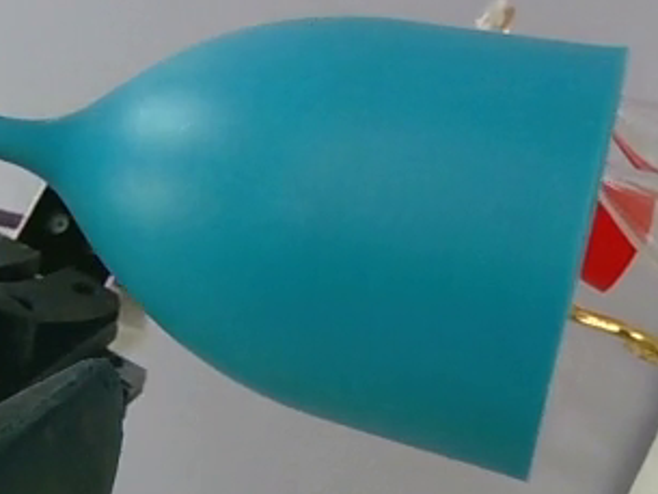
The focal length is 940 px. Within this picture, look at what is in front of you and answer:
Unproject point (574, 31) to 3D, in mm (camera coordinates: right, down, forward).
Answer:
(228, -198, 849)

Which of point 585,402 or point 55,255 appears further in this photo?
point 585,402

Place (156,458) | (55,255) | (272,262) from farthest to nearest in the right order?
(156,458) > (55,255) > (272,262)

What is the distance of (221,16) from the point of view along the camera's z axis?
0.817 m

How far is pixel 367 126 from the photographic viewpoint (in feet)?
0.499

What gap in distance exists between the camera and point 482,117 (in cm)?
14.8

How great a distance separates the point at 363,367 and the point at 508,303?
2.8 centimetres

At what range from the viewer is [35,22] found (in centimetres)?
80.0

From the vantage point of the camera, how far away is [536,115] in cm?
14.6

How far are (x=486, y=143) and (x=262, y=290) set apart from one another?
44 mm

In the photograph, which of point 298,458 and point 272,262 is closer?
point 272,262

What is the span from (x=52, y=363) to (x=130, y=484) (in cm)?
53.9

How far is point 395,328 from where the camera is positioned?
15.0 centimetres

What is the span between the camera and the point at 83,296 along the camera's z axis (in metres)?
0.297

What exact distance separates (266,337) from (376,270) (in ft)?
0.082

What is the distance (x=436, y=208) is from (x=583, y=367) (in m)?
0.732

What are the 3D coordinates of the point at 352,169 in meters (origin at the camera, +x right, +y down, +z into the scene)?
(0.004, -0.012, 0.151)

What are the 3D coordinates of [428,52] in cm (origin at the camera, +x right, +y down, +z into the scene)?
(1.7, -3.3, 16.1)

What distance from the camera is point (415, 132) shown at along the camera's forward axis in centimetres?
14.9

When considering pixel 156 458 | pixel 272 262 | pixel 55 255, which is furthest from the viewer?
pixel 156 458

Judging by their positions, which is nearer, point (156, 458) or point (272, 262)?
point (272, 262)

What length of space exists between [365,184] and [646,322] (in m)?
0.759

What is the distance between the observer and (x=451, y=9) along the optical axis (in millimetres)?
838
